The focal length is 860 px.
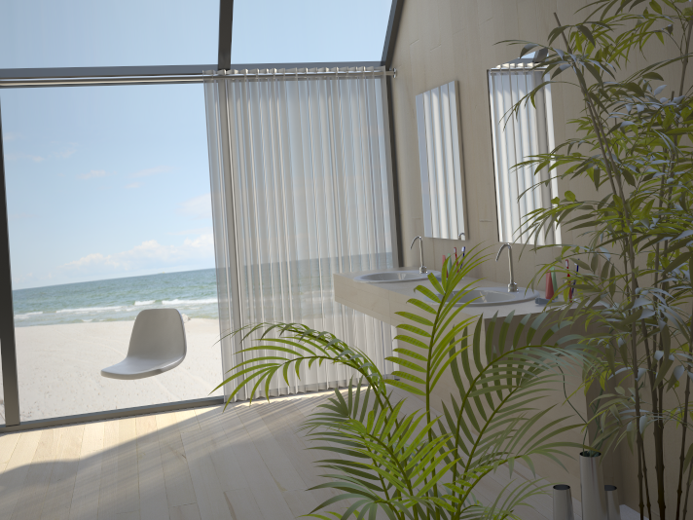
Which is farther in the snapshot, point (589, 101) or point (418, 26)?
point (418, 26)

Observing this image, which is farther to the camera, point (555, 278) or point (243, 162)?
point (243, 162)

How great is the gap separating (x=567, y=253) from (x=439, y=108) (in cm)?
155

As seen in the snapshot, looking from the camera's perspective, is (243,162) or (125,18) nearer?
(243,162)

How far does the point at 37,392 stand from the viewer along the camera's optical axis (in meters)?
15.1

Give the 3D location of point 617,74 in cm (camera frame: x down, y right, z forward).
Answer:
(-68, 100, 310)

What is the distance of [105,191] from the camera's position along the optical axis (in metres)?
15.2

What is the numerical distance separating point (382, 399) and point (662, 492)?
3.25m

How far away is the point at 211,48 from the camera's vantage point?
606 inches

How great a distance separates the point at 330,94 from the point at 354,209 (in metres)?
0.77

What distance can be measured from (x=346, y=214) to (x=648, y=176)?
3.64 m

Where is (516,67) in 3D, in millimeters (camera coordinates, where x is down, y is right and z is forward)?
(-891, 788, 3913)

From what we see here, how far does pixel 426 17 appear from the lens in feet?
16.3

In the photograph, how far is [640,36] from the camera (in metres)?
2.18

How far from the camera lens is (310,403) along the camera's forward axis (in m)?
5.42

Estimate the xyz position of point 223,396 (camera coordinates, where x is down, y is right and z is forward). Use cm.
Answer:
(86, -78, 563)

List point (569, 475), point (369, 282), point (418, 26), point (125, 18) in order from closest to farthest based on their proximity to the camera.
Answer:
point (569, 475), point (369, 282), point (418, 26), point (125, 18)

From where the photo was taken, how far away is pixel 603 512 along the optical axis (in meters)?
3.08

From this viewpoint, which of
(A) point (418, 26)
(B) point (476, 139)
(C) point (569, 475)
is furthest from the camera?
(A) point (418, 26)

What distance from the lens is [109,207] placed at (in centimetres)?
1526

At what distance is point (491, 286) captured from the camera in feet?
13.7

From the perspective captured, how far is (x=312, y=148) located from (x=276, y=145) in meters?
0.25

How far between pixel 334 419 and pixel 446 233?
2.87 m
